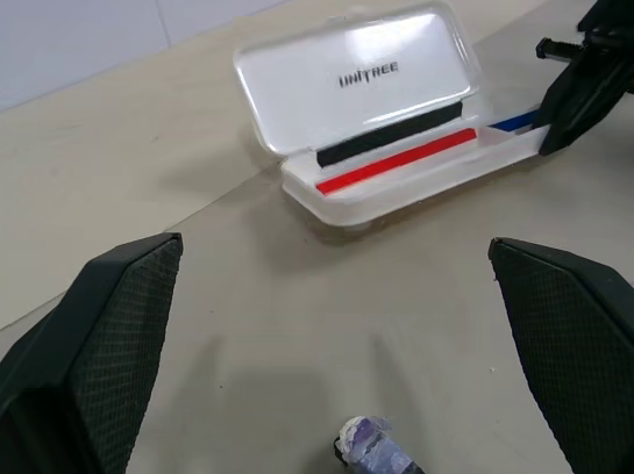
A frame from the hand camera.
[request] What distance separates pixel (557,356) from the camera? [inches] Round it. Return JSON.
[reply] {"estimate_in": 3}
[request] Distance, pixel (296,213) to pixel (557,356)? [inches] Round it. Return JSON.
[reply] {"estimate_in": 9}
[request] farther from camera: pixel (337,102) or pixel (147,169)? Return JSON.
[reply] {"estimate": "pixel (147,169)"}
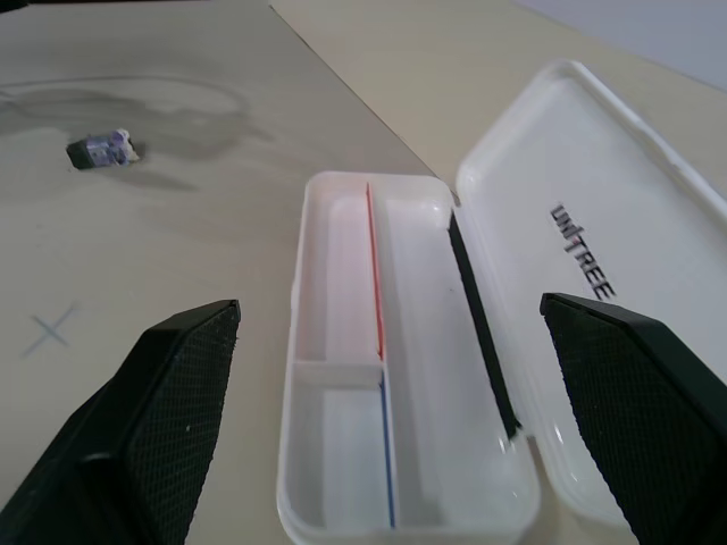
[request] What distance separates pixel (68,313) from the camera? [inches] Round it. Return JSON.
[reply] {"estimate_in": 8}
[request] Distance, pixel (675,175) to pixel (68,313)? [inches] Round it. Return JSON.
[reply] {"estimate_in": 10}
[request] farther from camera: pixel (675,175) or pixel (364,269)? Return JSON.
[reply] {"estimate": "pixel (364,269)"}
